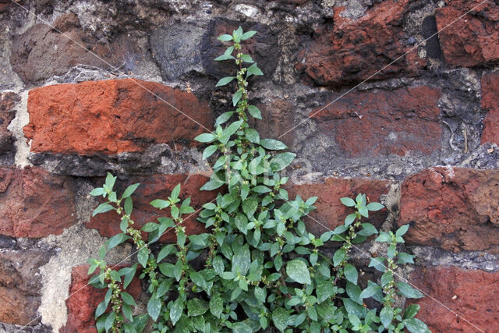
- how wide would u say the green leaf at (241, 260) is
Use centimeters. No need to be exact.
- 2 centimeters
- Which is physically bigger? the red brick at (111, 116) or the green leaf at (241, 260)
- the red brick
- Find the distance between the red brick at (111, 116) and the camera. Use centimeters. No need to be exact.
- 73 centimeters
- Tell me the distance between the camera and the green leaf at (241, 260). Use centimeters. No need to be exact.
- 75 centimeters
